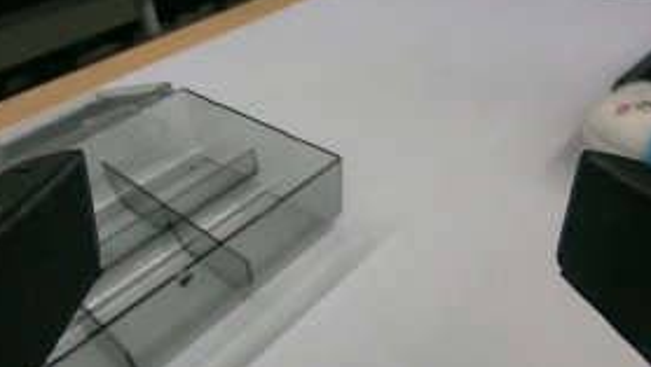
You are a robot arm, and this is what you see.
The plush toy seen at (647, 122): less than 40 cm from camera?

yes

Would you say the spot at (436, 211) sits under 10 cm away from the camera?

no

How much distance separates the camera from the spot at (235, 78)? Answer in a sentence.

It's about 41.4 cm away.

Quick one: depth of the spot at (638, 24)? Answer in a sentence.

The spot at (638, 24) sits about 45.0 cm away.

